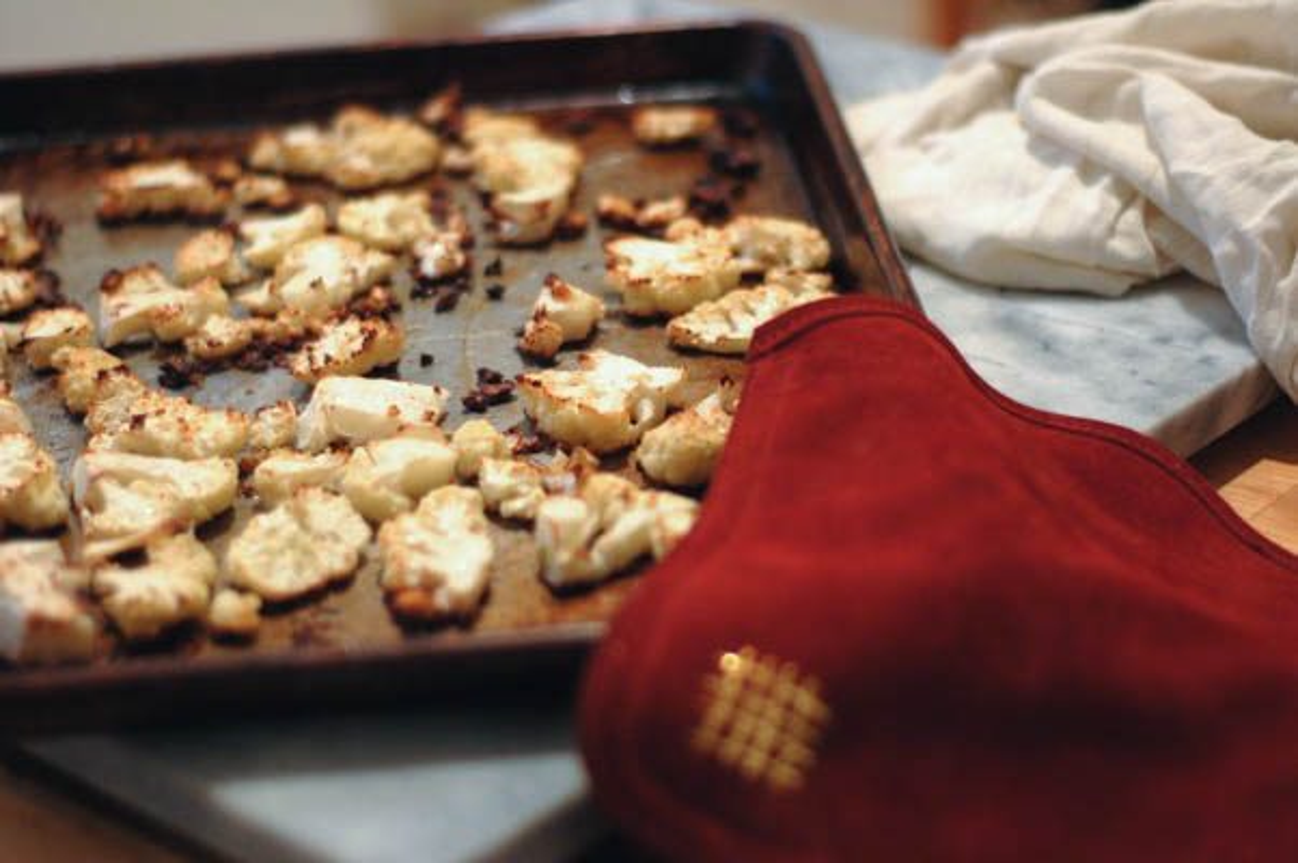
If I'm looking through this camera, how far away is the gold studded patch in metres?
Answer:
0.493 meters
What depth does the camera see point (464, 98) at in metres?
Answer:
0.815 meters
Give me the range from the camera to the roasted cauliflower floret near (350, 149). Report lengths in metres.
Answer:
0.758 meters
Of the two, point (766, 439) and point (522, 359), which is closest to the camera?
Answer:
point (766, 439)
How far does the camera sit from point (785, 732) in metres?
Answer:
0.493 meters
